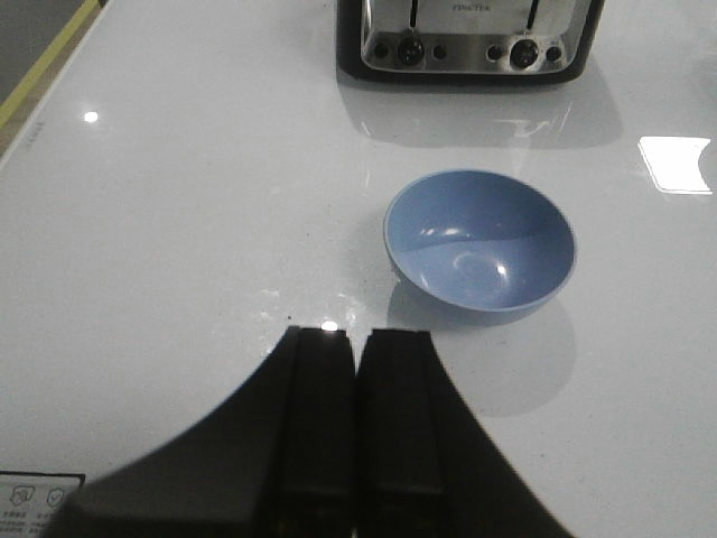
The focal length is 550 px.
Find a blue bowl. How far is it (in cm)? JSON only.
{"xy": [472, 235], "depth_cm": 45.3}
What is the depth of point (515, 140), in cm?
55.0
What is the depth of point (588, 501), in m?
0.328
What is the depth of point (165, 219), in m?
0.480
